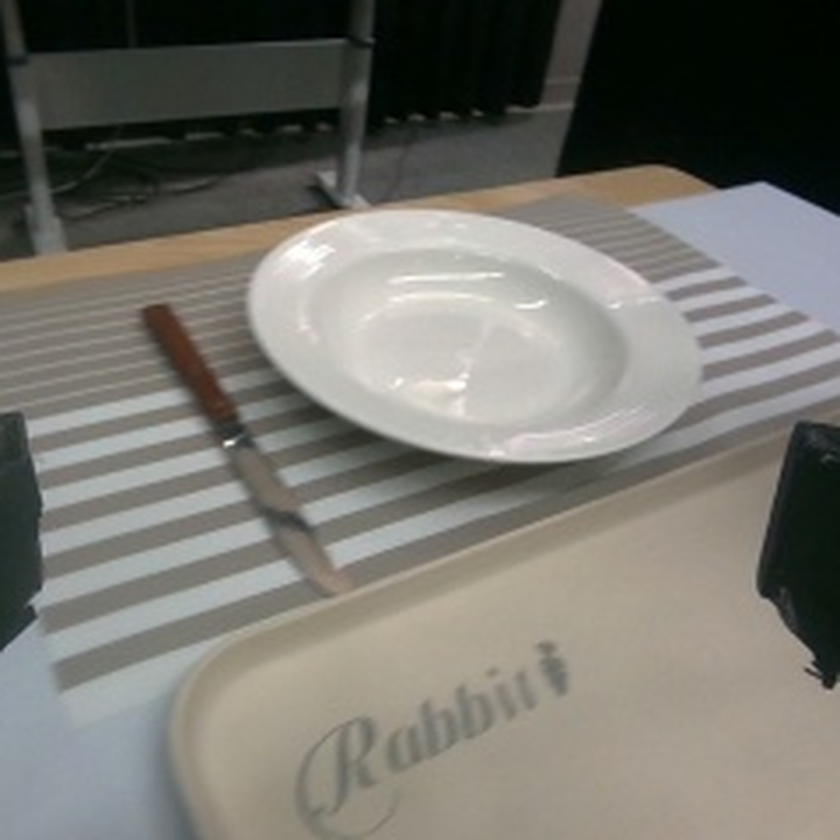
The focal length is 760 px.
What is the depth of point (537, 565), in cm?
28.8
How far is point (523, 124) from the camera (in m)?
2.55
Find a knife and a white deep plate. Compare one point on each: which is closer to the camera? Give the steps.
Knife: pixel (274, 498), depth: about 30.3 cm
White deep plate: pixel (470, 334), depth: about 39.9 cm
Depths: 30.3 < 39.9
Closer to the camera: knife
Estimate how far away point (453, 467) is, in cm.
32.9
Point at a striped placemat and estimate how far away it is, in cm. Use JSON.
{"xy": [166, 568], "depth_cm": 27.8}
